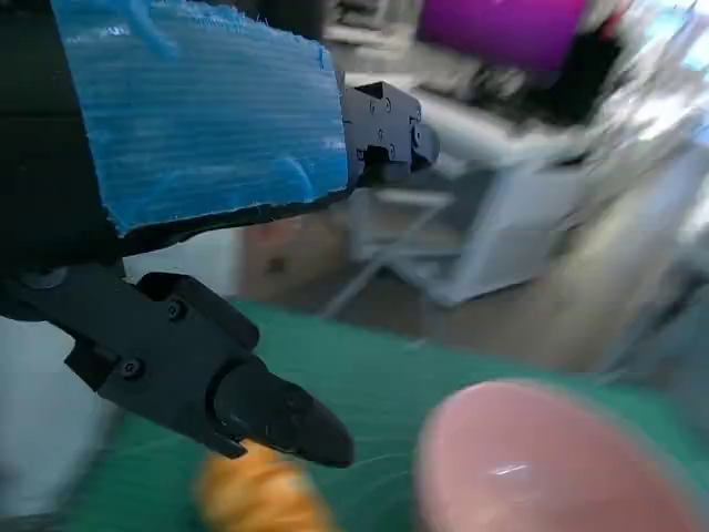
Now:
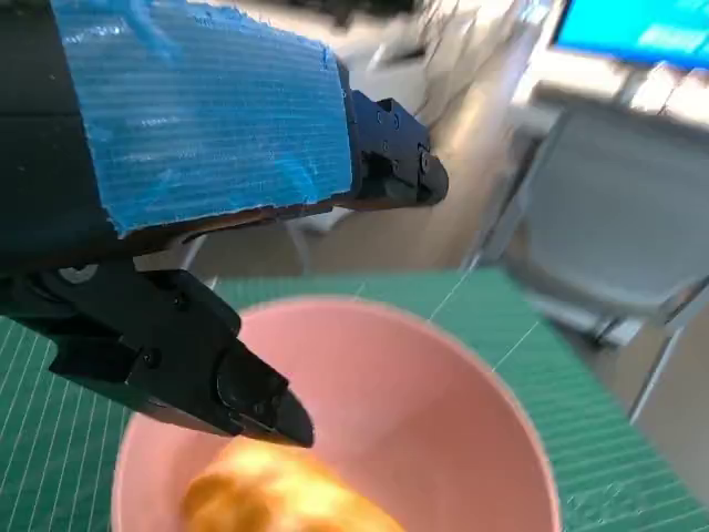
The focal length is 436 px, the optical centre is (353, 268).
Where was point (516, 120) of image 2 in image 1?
[678, 248]
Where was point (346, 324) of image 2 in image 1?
[542, 409]
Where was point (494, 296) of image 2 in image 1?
[647, 419]
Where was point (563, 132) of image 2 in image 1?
out of view
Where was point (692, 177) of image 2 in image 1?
out of view
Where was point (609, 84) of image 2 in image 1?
out of view
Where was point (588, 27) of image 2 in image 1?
out of view
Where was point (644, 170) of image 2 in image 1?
out of view
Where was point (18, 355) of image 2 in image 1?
[278, 360]
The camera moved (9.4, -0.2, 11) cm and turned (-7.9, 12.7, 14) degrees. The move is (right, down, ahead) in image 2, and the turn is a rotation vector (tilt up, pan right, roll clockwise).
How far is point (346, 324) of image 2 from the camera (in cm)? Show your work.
Match in image 1: (542, 409)
Lens distortion: small
With the camera's turn undone = (542, 409) rotated by (7.9, -12.7, -14) degrees = (451, 304)
Disparity in x = 451 − 346 = 105 px
Pixels from centre = 451 − 353 = 98 px
Depth = (focal length × move right − pixels from centre × move ahead) ÷ disparity = (436 × 9.4 − 98 × 11) ÷ 105 = (4098.4 − 1078) ÷ 105 = 3020.4 ÷ 105 = 28.8 cm
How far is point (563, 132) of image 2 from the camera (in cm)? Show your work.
Match in image 1: out of view, so can't triangulate
Estimated depth ≈ 84.6 cm
